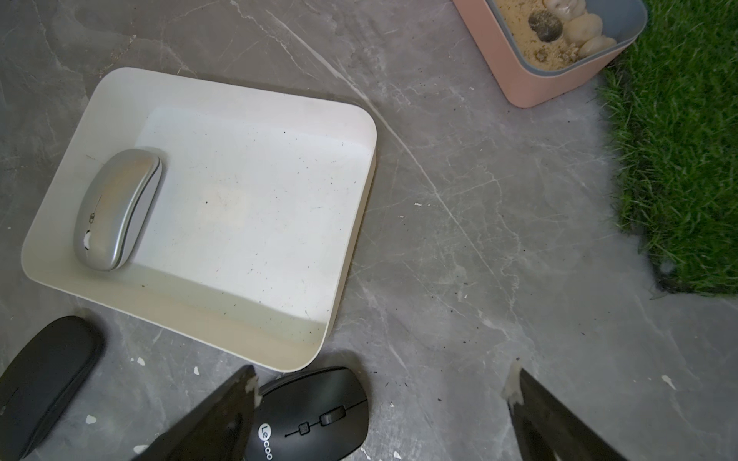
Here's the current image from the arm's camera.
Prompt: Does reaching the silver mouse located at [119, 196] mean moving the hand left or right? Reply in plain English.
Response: Easy: left.

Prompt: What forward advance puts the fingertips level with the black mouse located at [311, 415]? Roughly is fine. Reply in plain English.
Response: The black mouse located at [311, 415] is 2 inches ahead.

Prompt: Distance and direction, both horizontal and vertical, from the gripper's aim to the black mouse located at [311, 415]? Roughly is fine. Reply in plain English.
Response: 2 inches left and 4 inches down in the gripper's frame.

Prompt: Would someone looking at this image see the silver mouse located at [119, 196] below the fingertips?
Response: No.

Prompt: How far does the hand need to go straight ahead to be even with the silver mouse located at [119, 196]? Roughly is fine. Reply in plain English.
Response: Around 6 inches forward.

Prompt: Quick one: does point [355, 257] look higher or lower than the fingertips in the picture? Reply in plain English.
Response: Point [355, 257] is higher in the picture.

